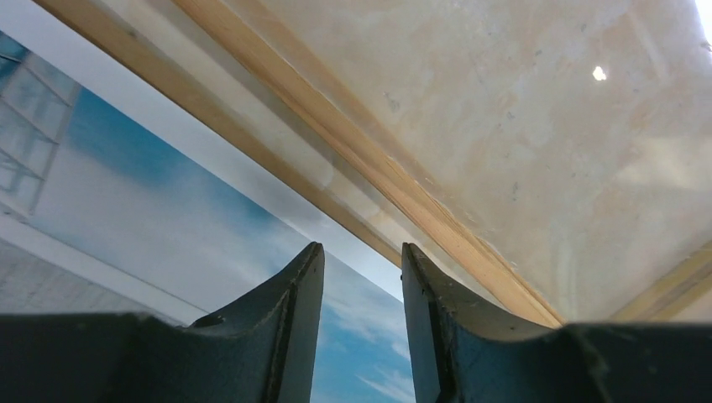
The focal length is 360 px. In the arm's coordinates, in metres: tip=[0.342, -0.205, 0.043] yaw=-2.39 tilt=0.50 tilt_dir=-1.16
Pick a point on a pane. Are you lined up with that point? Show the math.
Pane: pixel (53, 75)
Spot straight below the gripper: (351, 219)
Gap right in the image ≈ -0.103 m
Gap up in the image ≈ 0.068 m
Image right, in the arm's axes = (cos(yaw), sin(yaw)) = (cos(-2.39), sin(-2.39)) = (-0.731, -0.683)
Image up, in the arm's axes = (-sin(yaw), cos(yaw)) = (0.683, -0.731)
Move = gap right × image right + gap up × image up = -0.103 × (-0.731, -0.683) + 0.068 × (0.683, -0.731) = (0.122, 0.021) m
Goal = tip + move = (0.342, -0.205) + (0.122, 0.021) = (0.464, -0.184) m
Length of the move = √(0.122² + 0.021²) = 0.124 m
Lined up (within 0.02 m)? 0.124 ≥ 0.02, so no
